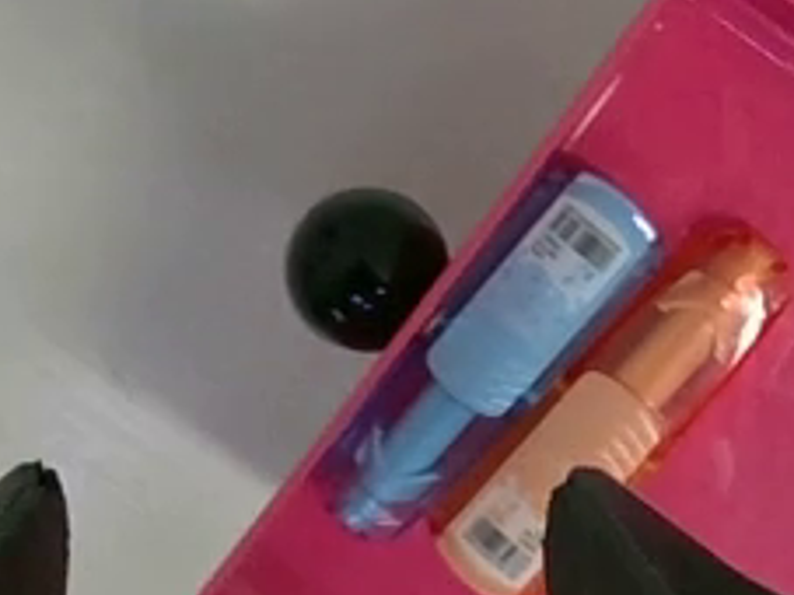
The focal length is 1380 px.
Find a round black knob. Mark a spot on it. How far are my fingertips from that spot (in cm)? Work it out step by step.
Where the fingertips would meet: pixel (307, 494), depth ≈ 14.9 cm
Round black knob: pixel (365, 257), depth ≈ 24.9 cm
Ahead = object depth − fingertip depth = 24.9 − 14.9 = 10.0 cm
Right of the fingertips ≈ 0.9 cm
Down from the fingertips ≈ -2.8 cm
Distance = √(ahead² + right² + down²) = √(10.0² + 0.9² + (-2.8)²) = 10.4 cm
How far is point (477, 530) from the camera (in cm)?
26.4
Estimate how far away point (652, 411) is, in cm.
25.6
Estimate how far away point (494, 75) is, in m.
0.359
